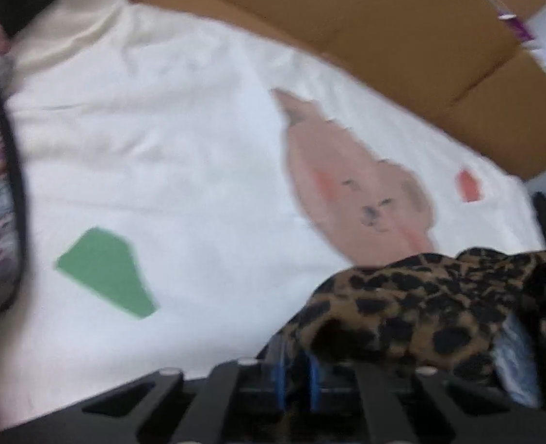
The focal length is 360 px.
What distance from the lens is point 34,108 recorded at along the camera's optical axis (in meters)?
0.168

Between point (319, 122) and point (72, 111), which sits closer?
point (72, 111)

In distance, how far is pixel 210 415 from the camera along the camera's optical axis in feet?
0.220

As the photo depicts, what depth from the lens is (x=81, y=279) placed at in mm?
141

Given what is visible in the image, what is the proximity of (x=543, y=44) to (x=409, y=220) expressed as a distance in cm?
59.8

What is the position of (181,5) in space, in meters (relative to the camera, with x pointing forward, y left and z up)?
(0.352, 0.112, 0.257)

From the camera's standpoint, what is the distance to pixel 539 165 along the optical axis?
483 mm

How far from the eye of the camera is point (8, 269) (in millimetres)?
115

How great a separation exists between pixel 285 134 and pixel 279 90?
59mm

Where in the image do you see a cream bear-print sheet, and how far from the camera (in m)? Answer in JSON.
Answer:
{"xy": [183, 152], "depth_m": 0.205}

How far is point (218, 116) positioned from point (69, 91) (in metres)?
0.105

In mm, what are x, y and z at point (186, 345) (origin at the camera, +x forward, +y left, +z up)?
(148, 39, -54)

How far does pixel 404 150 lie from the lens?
352 mm

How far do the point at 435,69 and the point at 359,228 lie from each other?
1.029 ft

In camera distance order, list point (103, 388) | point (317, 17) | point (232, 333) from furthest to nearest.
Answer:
1. point (317, 17)
2. point (232, 333)
3. point (103, 388)

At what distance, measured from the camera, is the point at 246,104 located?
26.1 cm

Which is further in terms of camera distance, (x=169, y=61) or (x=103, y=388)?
(x=169, y=61)

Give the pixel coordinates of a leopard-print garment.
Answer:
(425, 307)

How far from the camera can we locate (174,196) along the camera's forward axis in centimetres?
18.5
